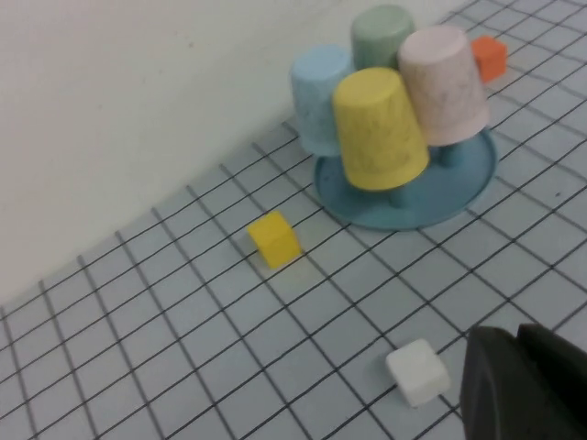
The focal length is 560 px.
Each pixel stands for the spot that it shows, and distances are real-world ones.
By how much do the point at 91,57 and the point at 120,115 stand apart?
0.243 ft

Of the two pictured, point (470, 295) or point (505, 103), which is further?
point (505, 103)

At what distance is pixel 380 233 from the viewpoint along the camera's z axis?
59.9cm

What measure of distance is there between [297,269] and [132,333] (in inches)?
7.32

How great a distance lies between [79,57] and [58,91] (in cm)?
4.2

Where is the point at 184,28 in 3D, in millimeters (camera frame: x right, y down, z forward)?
(-126, -224, 637)

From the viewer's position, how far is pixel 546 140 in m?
0.632

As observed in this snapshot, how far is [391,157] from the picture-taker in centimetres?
51.2

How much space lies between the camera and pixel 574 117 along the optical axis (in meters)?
0.646

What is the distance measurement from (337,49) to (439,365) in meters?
0.317

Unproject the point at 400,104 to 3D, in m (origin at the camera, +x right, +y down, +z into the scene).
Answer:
(0.091, -0.106, 0.490)

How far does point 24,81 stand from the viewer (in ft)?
1.863

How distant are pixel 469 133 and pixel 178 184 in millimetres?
381

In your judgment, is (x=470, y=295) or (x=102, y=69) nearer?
(x=470, y=295)

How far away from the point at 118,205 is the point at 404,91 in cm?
39.3

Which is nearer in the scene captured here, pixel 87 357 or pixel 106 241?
pixel 87 357

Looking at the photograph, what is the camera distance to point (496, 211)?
22.77 inches

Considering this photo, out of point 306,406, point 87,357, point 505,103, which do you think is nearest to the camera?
point 306,406

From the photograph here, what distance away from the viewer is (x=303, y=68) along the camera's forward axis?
1.799 ft

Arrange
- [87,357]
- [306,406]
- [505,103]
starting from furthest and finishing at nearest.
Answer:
[505,103], [87,357], [306,406]

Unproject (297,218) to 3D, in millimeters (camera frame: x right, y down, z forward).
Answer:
(2, -8, 649)

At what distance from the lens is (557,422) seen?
7.8 cm

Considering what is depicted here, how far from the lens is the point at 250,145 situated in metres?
0.775
